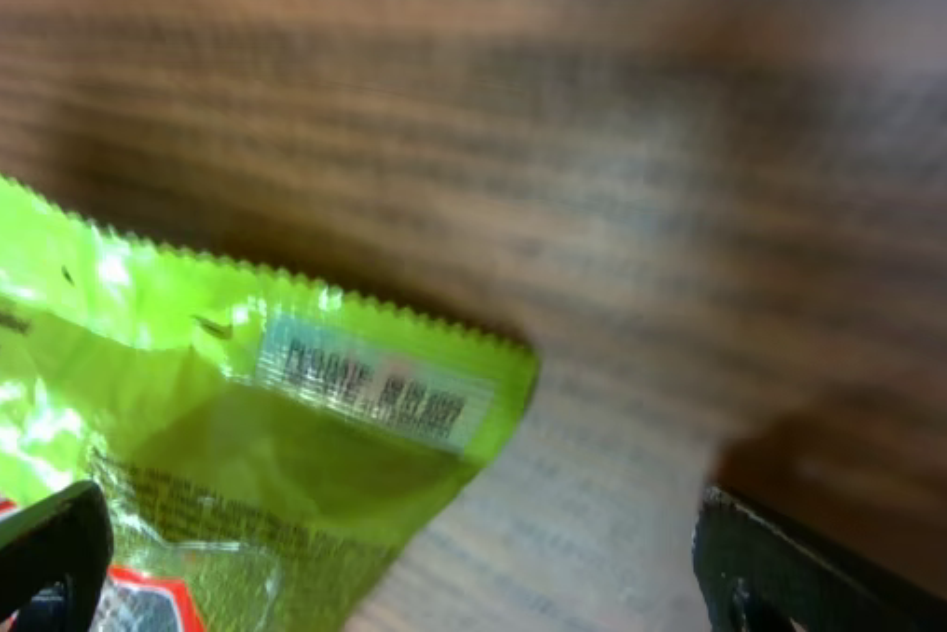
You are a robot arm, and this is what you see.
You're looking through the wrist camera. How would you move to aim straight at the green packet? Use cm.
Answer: 6.8 to the left / 1.2 up
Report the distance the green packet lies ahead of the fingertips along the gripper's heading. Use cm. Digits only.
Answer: 2.9
